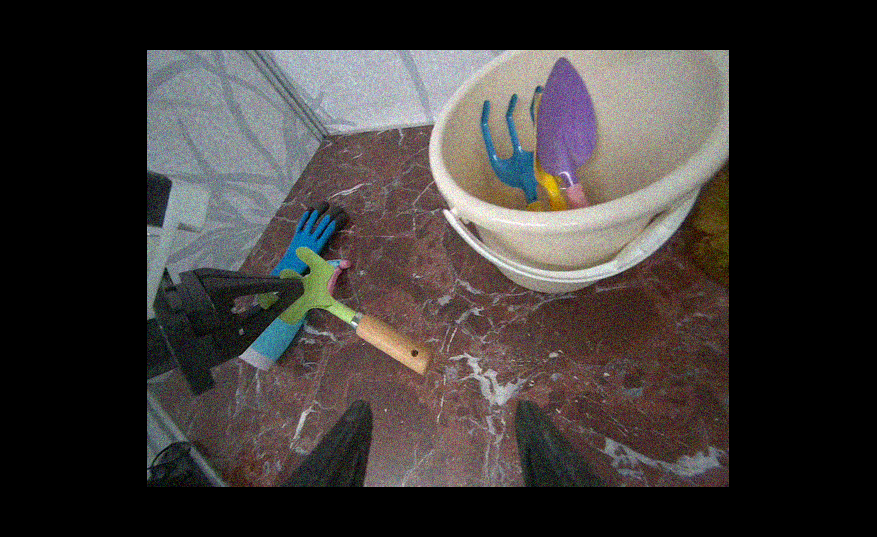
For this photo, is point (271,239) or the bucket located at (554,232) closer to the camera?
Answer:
Looks like the bucket located at (554,232).
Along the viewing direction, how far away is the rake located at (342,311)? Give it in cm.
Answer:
25.8 cm, roughly.
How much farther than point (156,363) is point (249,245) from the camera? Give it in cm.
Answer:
49.0 cm behind.
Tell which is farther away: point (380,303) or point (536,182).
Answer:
I'd go with point (380,303).
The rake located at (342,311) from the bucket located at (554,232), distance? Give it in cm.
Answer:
I'd say 21.2 cm.
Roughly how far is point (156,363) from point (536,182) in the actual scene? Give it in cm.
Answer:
Just about 36.7 cm.
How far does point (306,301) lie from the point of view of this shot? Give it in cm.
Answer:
Somewhere near 26.9 cm.
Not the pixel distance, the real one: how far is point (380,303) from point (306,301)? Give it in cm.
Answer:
~14.5 cm
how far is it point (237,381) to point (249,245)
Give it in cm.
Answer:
Best guess: 36.6 cm.
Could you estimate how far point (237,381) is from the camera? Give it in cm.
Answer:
Approximately 44.5 cm.
